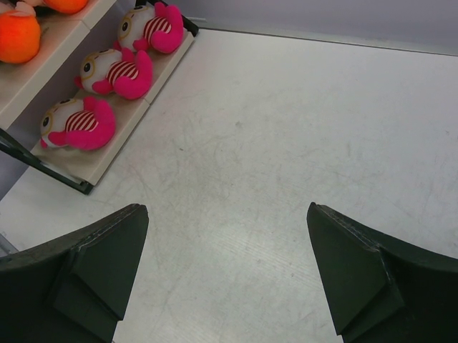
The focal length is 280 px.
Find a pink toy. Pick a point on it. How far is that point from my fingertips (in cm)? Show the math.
Where the fingertips would meet: at (221, 206), depth ≈ 14.9 cm
Pink toy: at (75, 123), depth ≈ 58.4 cm
Forward = object depth − fingertip depth = 58.4 − 14.9 = 43.5 cm
Right of the fingertips ≈ -31.4 cm
Down from the fingertips ≈ -11.8 cm
Straight-line distance = √(forward² + right² + down²) = √(43.5² + (-31.4)² + (-11.8)²) = 54.9 cm
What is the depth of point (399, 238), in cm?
39.2
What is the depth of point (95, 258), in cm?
9.5
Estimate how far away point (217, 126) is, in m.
0.592
